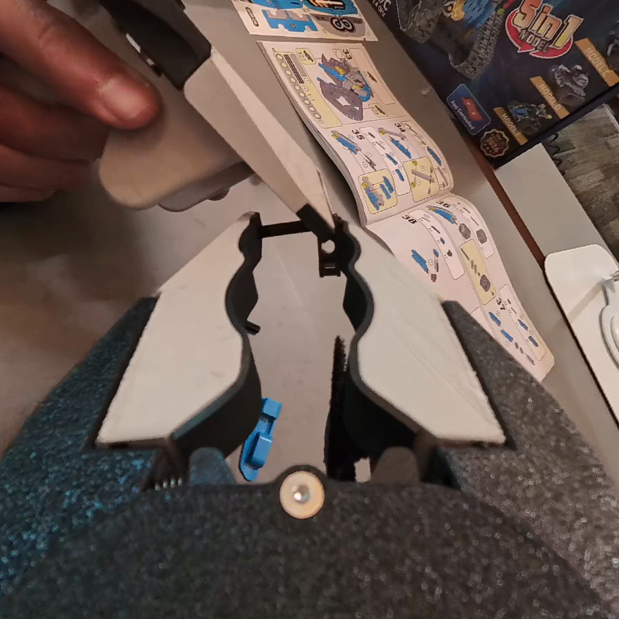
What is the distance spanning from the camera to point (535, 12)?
0.957ft

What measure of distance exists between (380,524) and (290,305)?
0.616 feet

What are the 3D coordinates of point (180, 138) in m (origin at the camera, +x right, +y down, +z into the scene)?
(-0.042, -0.056, 0.111)

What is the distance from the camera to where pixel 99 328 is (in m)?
0.182

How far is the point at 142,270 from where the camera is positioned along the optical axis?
0.651 feet

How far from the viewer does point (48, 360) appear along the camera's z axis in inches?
6.69

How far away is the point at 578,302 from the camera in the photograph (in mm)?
397

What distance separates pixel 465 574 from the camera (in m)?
0.049

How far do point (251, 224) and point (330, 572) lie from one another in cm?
9.7

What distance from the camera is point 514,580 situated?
49 millimetres

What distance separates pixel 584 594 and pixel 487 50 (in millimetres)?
435

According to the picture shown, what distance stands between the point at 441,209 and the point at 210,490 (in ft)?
1.041

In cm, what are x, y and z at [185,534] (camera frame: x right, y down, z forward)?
(-1.6, 2.8, 5.2)

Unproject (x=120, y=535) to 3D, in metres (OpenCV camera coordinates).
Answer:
(-0.024, 0.028, 0.052)

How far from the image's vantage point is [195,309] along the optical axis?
9.0 centimetres

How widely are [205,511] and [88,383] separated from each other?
37mm

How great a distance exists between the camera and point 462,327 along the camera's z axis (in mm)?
86
